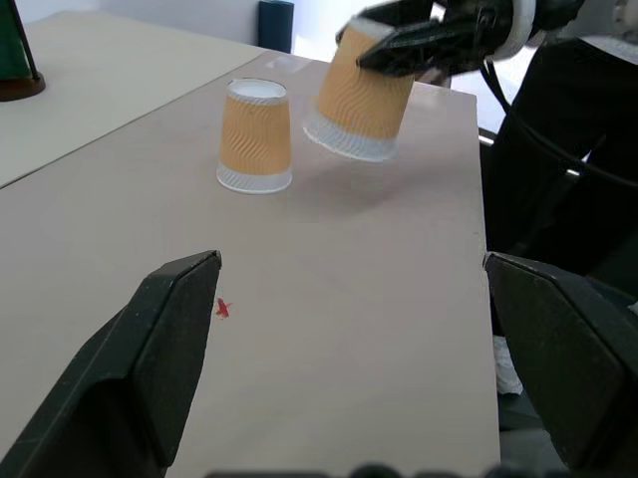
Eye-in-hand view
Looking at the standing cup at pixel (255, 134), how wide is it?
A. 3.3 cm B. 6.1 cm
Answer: B.
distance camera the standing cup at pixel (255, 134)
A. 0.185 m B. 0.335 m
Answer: B.
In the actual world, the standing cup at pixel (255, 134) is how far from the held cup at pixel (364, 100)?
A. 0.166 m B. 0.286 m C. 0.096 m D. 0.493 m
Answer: C.
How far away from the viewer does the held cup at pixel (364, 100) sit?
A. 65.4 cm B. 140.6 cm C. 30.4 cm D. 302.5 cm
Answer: C.
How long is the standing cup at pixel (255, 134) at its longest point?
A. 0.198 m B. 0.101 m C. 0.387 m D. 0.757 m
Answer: B.
